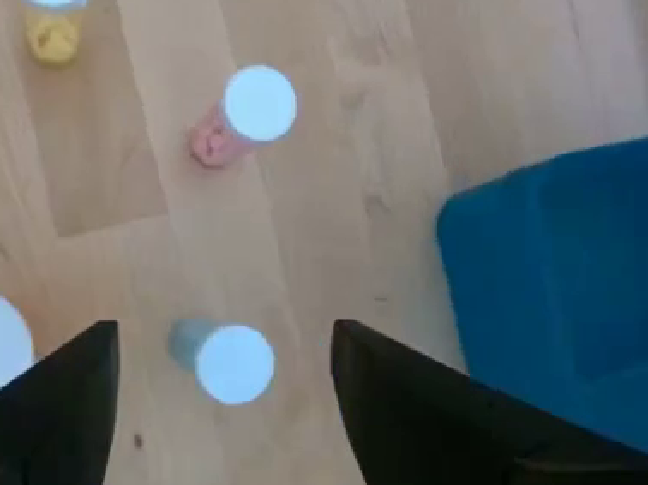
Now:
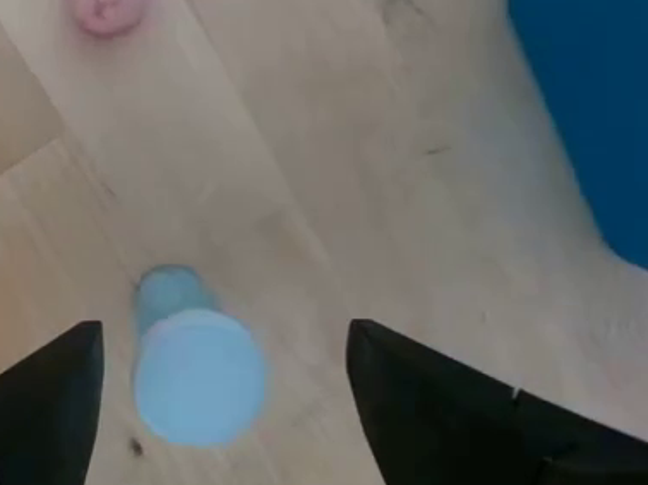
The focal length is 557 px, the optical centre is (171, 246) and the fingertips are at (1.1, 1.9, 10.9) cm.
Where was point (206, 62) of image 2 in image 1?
[259, 202]
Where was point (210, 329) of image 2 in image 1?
[246, 336]
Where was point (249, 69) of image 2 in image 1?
[285, 215]
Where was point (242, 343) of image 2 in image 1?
[262, 353]
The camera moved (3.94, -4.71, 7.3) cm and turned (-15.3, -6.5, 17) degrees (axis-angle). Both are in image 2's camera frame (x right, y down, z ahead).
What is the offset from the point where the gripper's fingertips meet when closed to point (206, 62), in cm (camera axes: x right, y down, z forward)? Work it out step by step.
Match in image 1: (259, 202)
Lens distortion: small
With the camera's turn undone = (259, 202) rotated by (15.3, 6.5, -17) degrees = (291, 8)
Disparity in x = 291 − 206 = 85 px
Pixels from centre = 291 − 171 = 120 px
Depth = (focal length × move right − pixels from centre × move ahead) / disparity = (557 × 3.94 − 120 × 7.3) / 85 = (2194.58 − 876) / 85 = 1318.58 / 85 = 15.5 cm
Right of the camera = (x − centre x) × depth / focal length = (206 − 171) × 15.5 / 557 = 1.0 cm
Down from the camera = (y − centre y) × depth / focal length = (62 − 246) × 15.5 / 557 = -5.1 cm
Offset = (right, down, depth) − fingertips = (1.0, -5.1, 15.5) − (1.1, 1.9, 10.9) = (-0.1, -7.0, 4.6) cm
If I closed now, would that point be between the fingertips? no
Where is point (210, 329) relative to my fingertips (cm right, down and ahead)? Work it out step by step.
Match in image 1: (246, 336)
Lens distortion: small
With the camera's turn undone = (246, 336) rotated by (15.3, 6.5, -17) degrees = (312, 153)
Disparity in y = 153 − 329 = -176 px
Pixels from centre = 153 − 246 = -93 px
Depth = (focal length × move down − pixels from centre × move ahead) / disparity = (557 × (-4.71) − (-93) × 7.3) / (-176) = (-2623.47 − (-678.9)) / (-176) = -1944.57 / (-176) = 11.0 cm
Right of the camera = (x − centre x) × depth / focal length = (210 − 171) × 11.0 / 557 = 0.8 cm
Down from the camera = (y − centre y) × depth / focal length = (329 − 246) × 11.0 / 557 = 1.6 cm
Offset = (right, down, depth) − fingertips = (0.8, 1.6, 11.0) − (1.1, 1.9, 10.9) = (-0.3, -0.3, 0.1) cm
If I closed now, would that point be between the fingertips? yes
